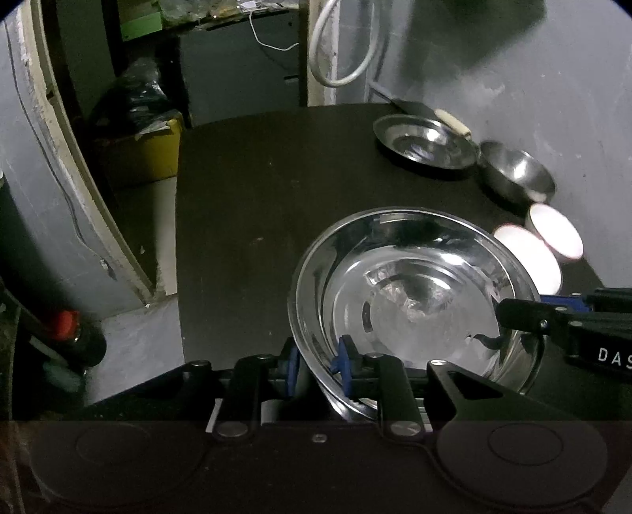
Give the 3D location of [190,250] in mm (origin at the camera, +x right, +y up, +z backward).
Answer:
(-125, 19, -268)

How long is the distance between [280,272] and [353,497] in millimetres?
221

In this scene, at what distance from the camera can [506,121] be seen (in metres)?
0.36

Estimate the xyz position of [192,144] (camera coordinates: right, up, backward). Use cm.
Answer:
(-19.7, 19.6, -39.8)

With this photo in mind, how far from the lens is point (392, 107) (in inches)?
20.01

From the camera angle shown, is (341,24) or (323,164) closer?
(323,164)

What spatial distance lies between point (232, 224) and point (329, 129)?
245 millimetres

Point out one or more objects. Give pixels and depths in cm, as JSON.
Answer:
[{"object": "yellow bin", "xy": [146, 154], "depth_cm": 136.2}, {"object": "large shiny steel plate", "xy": [415, 285], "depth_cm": 19.7}, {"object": "black table", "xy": [257, 198], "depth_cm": 31.6}]

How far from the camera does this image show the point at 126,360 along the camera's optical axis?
918 mm

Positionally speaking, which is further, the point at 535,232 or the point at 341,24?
the point at 341,24

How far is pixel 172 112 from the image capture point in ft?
4.26

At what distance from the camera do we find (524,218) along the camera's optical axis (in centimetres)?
32.5

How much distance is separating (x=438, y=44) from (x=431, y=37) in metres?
0.03

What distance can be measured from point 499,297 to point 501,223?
184 mm

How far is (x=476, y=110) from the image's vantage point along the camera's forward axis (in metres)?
0.41

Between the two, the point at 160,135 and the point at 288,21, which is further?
the point at 160,135

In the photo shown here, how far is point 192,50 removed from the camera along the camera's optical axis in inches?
29.08

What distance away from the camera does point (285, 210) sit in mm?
303
